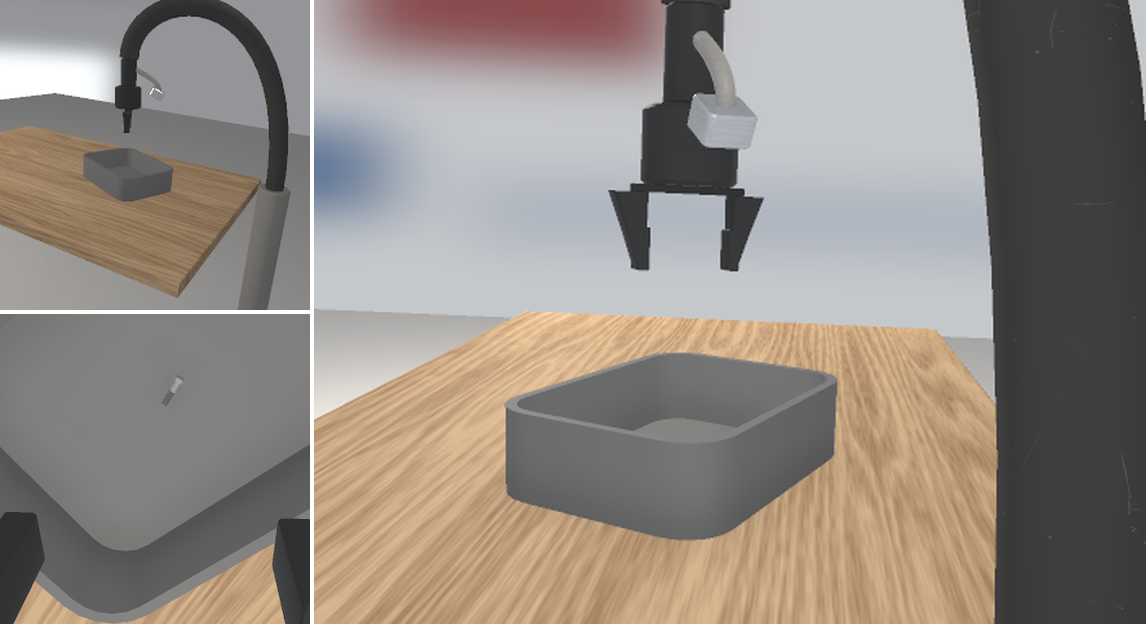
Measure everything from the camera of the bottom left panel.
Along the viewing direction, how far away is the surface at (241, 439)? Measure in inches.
10.5 inches.

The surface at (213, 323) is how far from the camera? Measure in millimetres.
236 millimetres.

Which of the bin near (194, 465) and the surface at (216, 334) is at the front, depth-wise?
The surface at (216, 334).

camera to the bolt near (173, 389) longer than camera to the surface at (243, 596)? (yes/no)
No.

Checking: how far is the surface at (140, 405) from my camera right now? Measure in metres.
0.260 metres.

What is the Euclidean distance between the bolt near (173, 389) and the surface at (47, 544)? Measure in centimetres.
12.1 centimetres.

